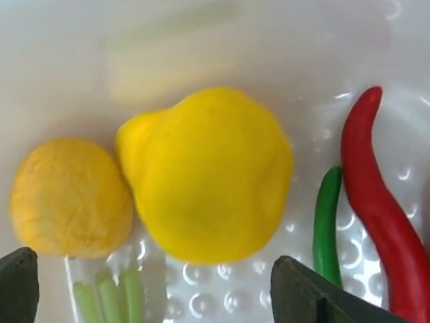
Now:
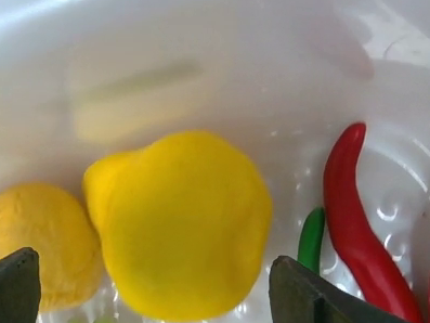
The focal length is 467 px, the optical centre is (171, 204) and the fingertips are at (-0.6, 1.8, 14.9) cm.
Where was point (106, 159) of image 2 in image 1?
[139, 116]
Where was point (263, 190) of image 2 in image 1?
[285, 146]
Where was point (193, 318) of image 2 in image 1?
[217, 256]
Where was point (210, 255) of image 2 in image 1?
[234, 206]
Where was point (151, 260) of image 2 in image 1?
[178, 210]
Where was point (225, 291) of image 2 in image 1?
[248, 237]
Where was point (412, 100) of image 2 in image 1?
[425, 64]
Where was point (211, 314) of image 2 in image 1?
[236, 257]
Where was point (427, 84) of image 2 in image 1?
out of view
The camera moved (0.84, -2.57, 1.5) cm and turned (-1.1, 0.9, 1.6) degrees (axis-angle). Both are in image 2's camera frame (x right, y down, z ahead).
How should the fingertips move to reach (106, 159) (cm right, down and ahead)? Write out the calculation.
Same point in image 1: (139, 116)
Lens distortion: small
With the camera's turn undone = (139, 116) rotated by (1.1, -0.9, -1.6) degrees = (129, 108)
Shift in y = 108 - 159 = -51 px
Pixels from centre = 108 - 204 = -96 px
Depth = (focal length * move down - pixels from centre * move ahead) / shift = (467 * (-2.57) - (-96) * 1.5) / (-51) = (-1200.19 - (-144)) / (-51) = -1056.19 / (-51) = 20.7 cm
Right of the camera = (x - centre x) * depth / focal length = (106 - 171) * 20.7 / 467 = -2.9 cm
Down from the camera = (y - centre y) * depth / focal length = (159 - 204) * 20.7 / 467 = -2.0 cm
Offset = (right, down, depth) - fingertips = (-2.9, -2.0, 20.7) - (-0.6, 1.8, 14.9) = (-2.3, -3.8, 5.8) cm
Would the fingertips close on that exact spot? no
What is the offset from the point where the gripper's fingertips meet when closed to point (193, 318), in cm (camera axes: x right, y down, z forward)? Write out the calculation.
Same point in image 1: (217, 256)
Lens distortion: small
With the camera's turn undone = (217, 256) rotated by (1.1, -0.9, -1.6) degrees = (211, 246)
Shift in y = 246 - 318 = -72 px
Pixels from centre = 246 - 204 = 42 px
Depth = (focal length * move down - pixels from centre * move ahead) / shift = (467 * (-2.57) - 42 * 1.5) / (-72) = (-1200.19 - 63) / (-72) = -1263.19 / (-72) = 17.5 cm
Right of the camera = (x - centre x) * depth / focal length = (193 - 171) * 17.5 / 467 = 0.8 cm
Down from the camera = (y - centre y) * depth / focal length = (318 - 204) * 17.5 / 467 = 4.3 cm
Offset = (right, down, depth) - fingertips = (0.8, 4.3, 17.5) - (-0.6, 1.8, 14.9) = (1.4, 2.5, 2.6) cm
Would the fingertips close on that exact spot? no
